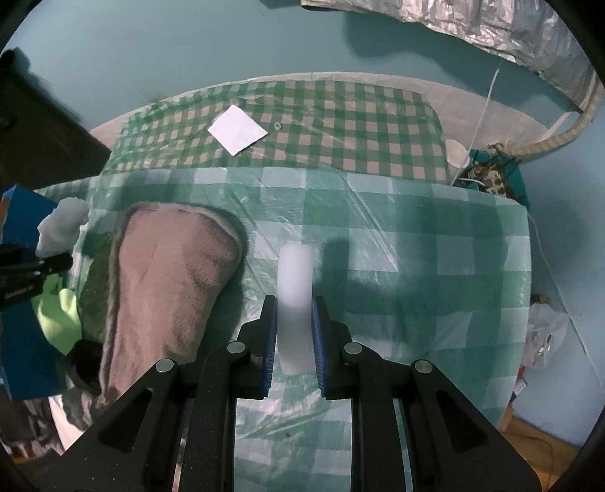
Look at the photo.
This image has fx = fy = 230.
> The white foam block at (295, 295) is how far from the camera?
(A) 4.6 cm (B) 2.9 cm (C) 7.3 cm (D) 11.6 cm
(D)
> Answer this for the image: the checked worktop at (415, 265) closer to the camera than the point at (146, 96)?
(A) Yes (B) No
(A)
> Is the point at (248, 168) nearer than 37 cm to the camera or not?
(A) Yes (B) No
(A)
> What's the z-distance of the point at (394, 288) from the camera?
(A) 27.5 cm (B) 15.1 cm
(B)
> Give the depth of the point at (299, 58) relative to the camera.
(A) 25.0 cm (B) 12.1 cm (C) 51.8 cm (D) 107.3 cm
(C)
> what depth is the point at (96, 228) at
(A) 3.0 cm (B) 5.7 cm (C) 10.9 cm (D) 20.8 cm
(D)
